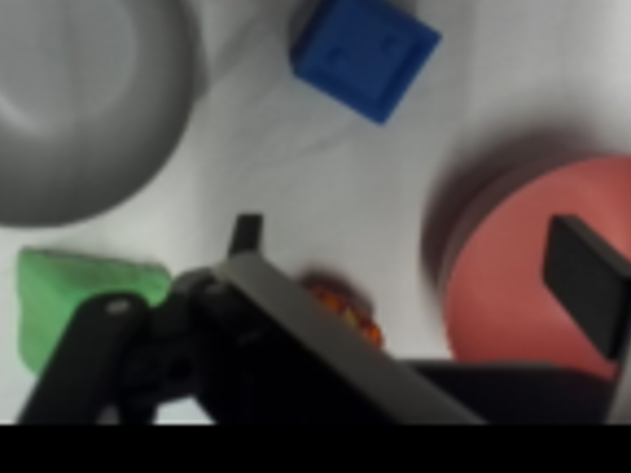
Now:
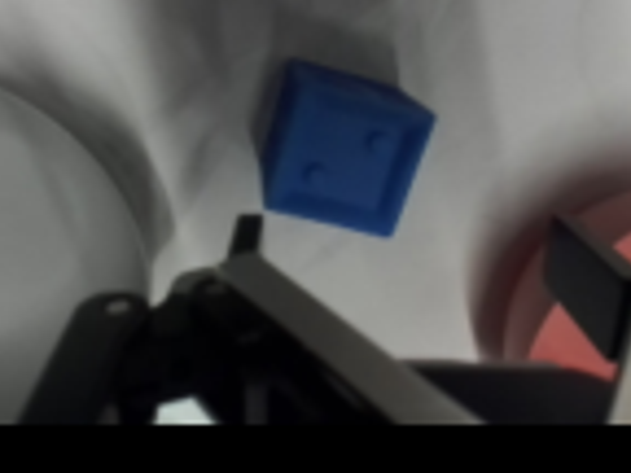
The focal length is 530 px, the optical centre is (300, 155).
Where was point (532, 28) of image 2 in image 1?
[527, 3]
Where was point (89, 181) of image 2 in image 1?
[150, 32]
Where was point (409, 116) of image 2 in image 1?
[421, 32]
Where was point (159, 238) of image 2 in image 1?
[197, 90]
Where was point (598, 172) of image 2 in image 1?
[549, 135]
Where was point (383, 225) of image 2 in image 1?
[379, 113]
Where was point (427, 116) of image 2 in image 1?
[434, 36]
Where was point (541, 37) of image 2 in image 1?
[532, 12]
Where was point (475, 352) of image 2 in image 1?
[416, 261]
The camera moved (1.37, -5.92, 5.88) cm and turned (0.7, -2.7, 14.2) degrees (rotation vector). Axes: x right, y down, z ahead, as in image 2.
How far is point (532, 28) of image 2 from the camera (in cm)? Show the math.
In image 1: (527, 3)
Lens distortion: small
Corrected for the turn = (527, 3) rotated by (-0.7, 2.7, -14.2) degrees = (511, -48)
Parallax in y = -48 - 28 = -76 px
Pixels from centre = -48 - 155 = -203 px
Depth = (focal length * move down - pixels from centre * move ahead) / parallax = (530 * (-5.92) - (-203) * 5.88) / (-76) = (-3137.6 - (-1193.64)) / (-76) = -1943.96 / (-76) = 25.6 cm
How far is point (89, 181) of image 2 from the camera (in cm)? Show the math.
In image 1: (150, 32)
Lens distortion: small
Corrected for the turn = (150, 32) rotated by (-0.7, 2.7, -14.2) degrees = (152, 77)
Parallax in y = 77 - 181 = -104 px
Pixels from centre = 77 - 155 = -78 px
Depth = (focal length * move down - pixels from centre * move ahead) / parallax = (530 * (-5.92) - (-78) * 5.88) / (-104) = (-3137.6 - (-458.64)) / (-104) = -2678.96 / (-104) = 25.8 cm
